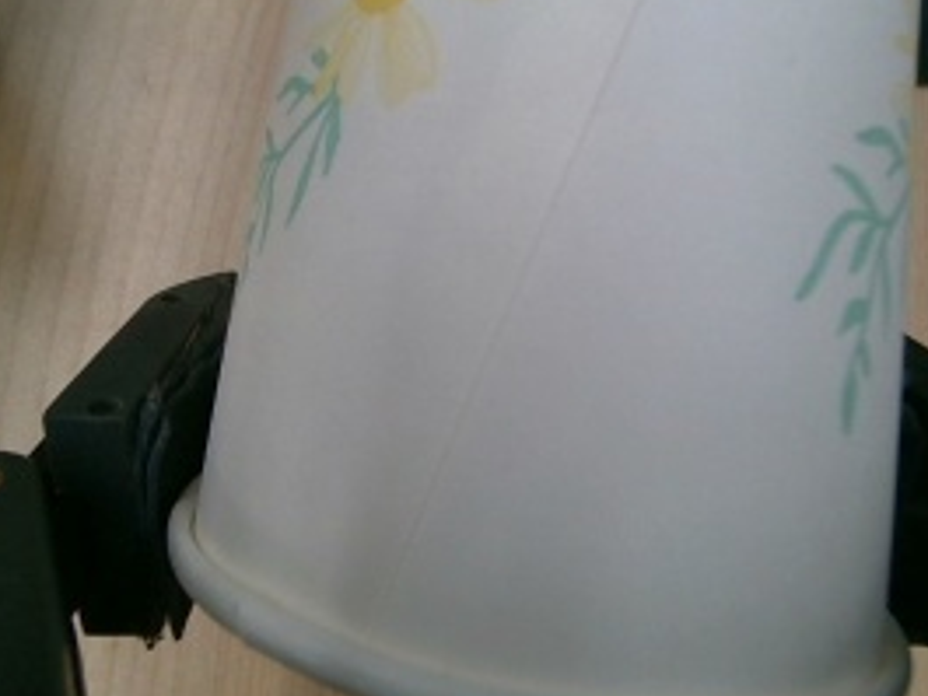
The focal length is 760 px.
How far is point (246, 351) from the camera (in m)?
0.068
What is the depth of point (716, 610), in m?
0.056
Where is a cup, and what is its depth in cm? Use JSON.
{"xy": [565, 330], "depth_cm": 5.6}
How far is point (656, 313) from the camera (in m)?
0.055
